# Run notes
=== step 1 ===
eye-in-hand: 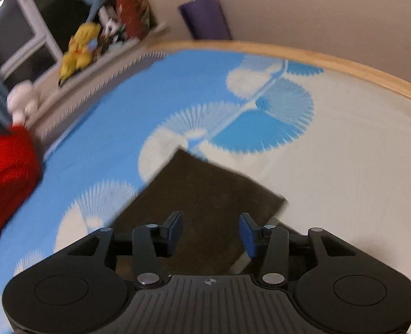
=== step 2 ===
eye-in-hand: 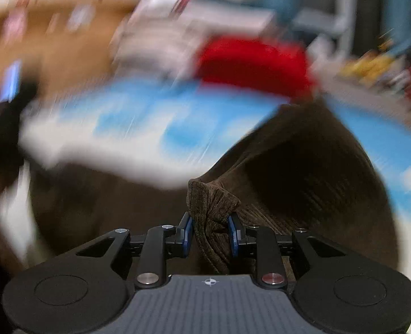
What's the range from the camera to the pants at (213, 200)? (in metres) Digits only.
0.134
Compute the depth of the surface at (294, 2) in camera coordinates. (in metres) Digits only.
1.538
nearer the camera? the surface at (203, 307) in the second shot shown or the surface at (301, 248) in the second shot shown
surface at (203, 307) in the second shot shown
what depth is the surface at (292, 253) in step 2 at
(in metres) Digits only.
0.081
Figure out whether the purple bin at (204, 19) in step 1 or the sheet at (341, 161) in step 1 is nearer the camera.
sheet
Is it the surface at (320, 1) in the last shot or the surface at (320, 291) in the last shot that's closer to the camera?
surface at (320, 291) in the last shot
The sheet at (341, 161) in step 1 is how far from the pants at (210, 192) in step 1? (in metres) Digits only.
0.215
